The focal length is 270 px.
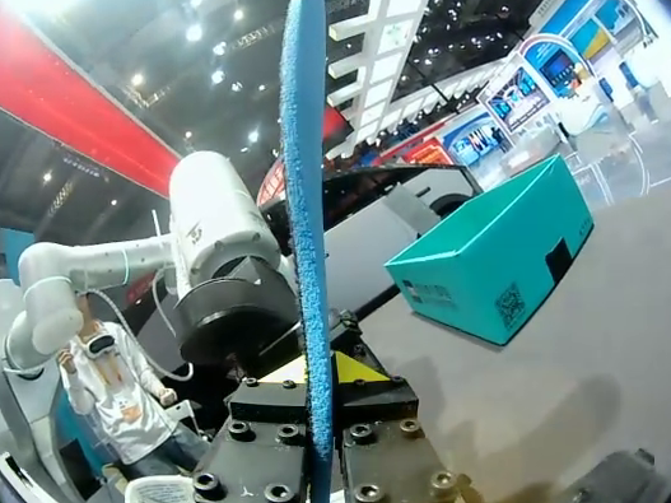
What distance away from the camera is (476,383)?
0.256 meters

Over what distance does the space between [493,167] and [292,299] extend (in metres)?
7.173

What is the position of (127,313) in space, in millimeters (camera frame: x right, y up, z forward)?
(-2384, -713, 2383)

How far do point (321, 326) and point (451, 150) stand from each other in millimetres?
7490

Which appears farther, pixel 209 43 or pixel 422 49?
pixel 422 49

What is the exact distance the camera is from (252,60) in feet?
14.633

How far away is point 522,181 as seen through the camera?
1.408ft

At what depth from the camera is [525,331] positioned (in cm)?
26.9

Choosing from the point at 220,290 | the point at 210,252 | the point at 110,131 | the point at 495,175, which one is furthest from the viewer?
the point at 495,175

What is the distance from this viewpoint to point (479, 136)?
604.1 centimetres

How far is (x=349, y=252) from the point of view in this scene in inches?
103.55

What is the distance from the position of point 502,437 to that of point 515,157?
6.887 metres

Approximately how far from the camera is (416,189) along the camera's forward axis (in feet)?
8.878

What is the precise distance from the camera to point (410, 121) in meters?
6.997

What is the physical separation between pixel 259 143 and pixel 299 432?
21.978 feet

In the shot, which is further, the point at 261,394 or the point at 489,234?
the point at 489,234

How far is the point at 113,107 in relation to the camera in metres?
3.312

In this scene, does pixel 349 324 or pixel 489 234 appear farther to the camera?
pixel 489 234

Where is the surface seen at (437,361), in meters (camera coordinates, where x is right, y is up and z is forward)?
(0.156, -0.165, 0.366)

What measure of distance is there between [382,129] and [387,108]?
2.075 feet

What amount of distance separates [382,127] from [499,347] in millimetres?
7557

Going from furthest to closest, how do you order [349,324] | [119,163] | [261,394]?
[119,163]
[349,324]
[261,394]

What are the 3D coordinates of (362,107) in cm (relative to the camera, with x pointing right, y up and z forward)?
(74.5, 385.7, 650.9)
